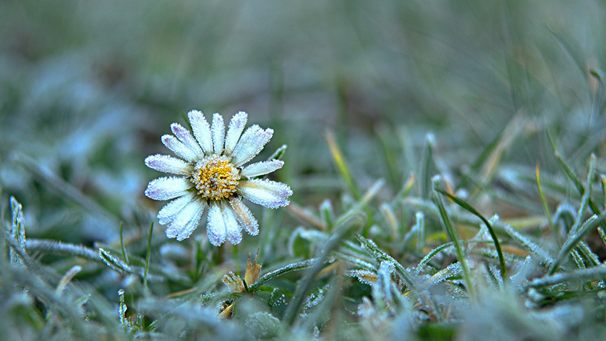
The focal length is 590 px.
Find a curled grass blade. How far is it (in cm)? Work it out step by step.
Location: (455, 240)
Edges: (433, 179), (476, 298)
Apparent span = sqrt((476 - 433)^2 + (298 - 179)^2) = 127 px
Actual span ≈ 1.9 cm
Distance = focal length * actual span / apparent span = 590 * 1.9 / 127 = 8.8 cm
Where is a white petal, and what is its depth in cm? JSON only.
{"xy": [265, 192], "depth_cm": 8.9}
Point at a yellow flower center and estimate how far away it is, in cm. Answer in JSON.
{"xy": [215, 177], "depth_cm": 9.0}
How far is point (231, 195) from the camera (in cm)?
9.1
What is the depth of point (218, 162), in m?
0.091
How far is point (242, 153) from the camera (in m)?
0.091
